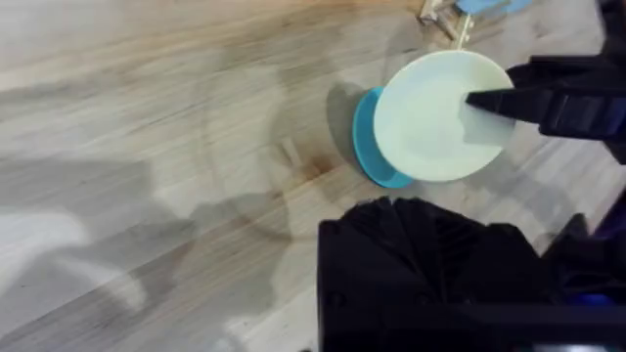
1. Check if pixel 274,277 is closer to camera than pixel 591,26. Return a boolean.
true
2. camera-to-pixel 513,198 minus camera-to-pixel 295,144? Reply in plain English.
21.6 cm.
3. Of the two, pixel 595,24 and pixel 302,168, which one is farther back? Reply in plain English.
Pixel 595,24 is further.
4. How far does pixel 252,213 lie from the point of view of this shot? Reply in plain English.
It's 30.8 cm away.
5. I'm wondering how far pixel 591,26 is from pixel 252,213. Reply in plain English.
~93.6 cm
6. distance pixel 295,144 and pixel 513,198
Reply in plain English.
Best guess: 39.8 cm.
